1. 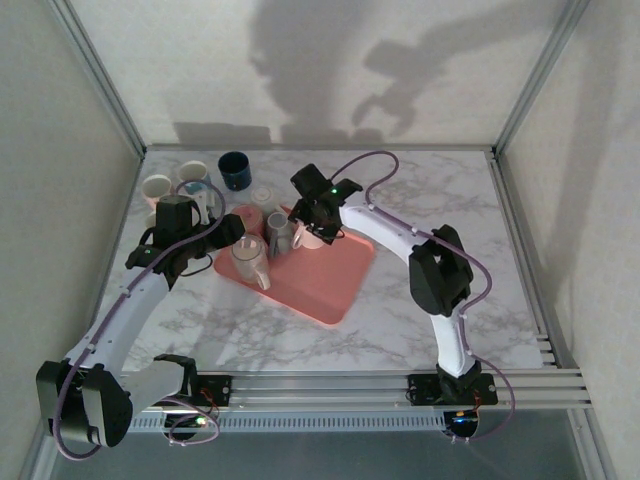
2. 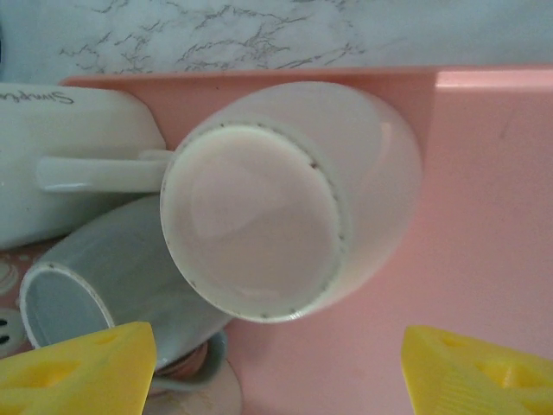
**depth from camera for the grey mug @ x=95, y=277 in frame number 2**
Approximately 11 centimeters

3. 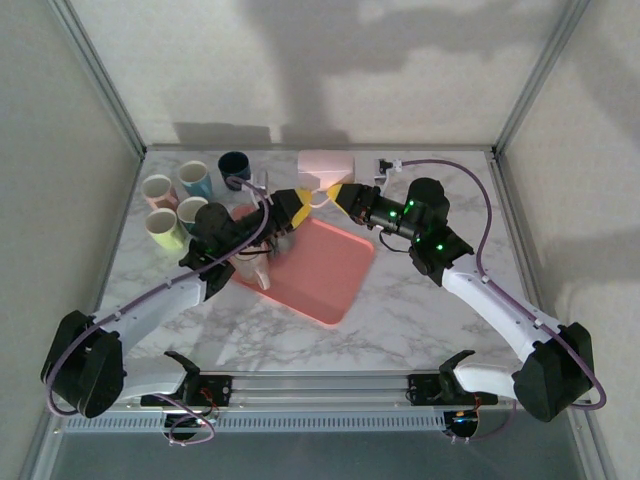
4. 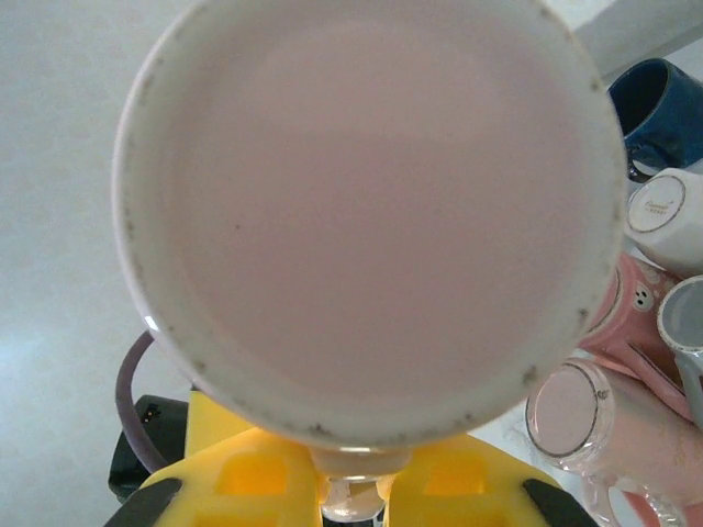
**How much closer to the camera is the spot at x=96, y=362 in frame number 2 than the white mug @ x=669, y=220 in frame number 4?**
24 centimeters

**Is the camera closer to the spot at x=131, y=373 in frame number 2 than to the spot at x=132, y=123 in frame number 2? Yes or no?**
Yes

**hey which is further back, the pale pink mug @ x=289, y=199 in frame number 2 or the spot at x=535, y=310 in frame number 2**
The spot at x=535, y=310 in frame number 2

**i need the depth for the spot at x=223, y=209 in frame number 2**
Approximately 9 centimeters

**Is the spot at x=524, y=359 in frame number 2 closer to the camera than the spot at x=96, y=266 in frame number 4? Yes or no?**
Yes

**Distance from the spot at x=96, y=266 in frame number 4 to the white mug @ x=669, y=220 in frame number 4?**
Approximately 68 centimeters

